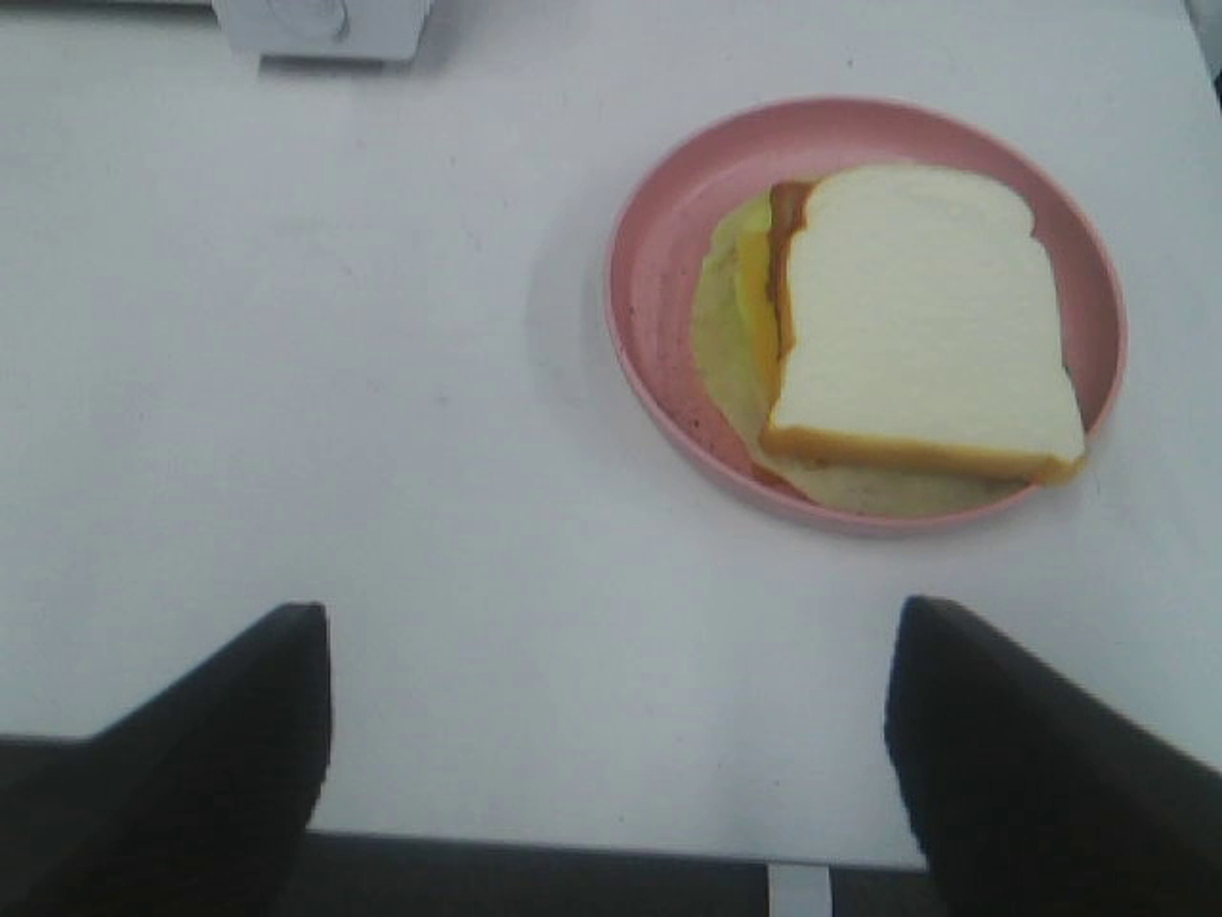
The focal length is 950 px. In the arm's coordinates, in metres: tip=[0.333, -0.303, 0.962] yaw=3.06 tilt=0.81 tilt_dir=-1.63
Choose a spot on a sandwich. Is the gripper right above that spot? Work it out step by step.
Sandwich: pixel (915, 325)
Spot straight below the gripper: (608, 801)
Error right in the picture ≈ 0.115 m
Error up in the picture ≈ 0.162 m
Picture right, in the arm's axes = (cos(yaw), sin(yaw)) = (cos(3.06), sin(3.06)) = (-0.997, 0.082)
Picture up, in the arm's axes = (-sin(yaw), cos(yaw)) = (-0.082, -0.997)
Move = error right · picture right + error up · picture up = 0.115 · (-0.997, 0.082) + 0.162 · (-0.082, -0.997) = (-0.128, -0.152) m
Target = tip + move = (0.333, -0.303) + (-0.128, -0.152) = (0.205, -0.455) m
Length of the move = √((-0.128)² + (-0.152)²) = 0.199 m
Lined up (within 0.02 m)? 0.199 ≥ 0.02, so no
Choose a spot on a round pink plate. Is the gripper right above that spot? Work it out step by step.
Round pink plate: pixel (657, 266)
Spot straight below the gripper: (608, 801)
Error right in the picture ≈ 0.023 m
Error up in the picture ≈ 0.224 m
Picture right, in the arm's axes = (cos(yaw), sin(yaw)) = (cos(3.06), sin(3.06)) = (-0.997, 0.082)
Picture up, in the arm's axes = (-sin(yaw), cos(yaw)) = (-0.082, -0.997)
Move = error right · picture right + error up · picture up = 0.023 · (-0.997, 0.082) + 0.224 · (-0.082, -0.997) = (-0.041, -0.221) m
Target = tip + move = (0.333, -0.303) + (-0.041, -0.221) = (0.292, -0.524) m
Length of the move = √((-0.041)² + (-0.221)²) = 0.225 m
Lined up (within 0.02 m)? 0.225 ≥ 0.02, so no
